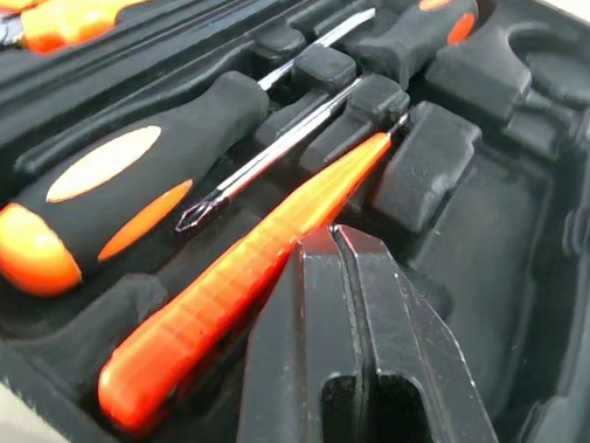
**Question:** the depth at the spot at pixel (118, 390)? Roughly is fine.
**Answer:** 3 inches.

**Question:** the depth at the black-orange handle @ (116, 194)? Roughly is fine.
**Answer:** 4 inches.

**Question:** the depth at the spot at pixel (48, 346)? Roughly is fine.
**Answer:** 3 inches.

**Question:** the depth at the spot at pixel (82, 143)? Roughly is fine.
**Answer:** 4 inches.

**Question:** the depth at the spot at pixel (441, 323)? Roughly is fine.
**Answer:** 3 inches.

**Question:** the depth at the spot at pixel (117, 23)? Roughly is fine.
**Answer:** 5 inches.

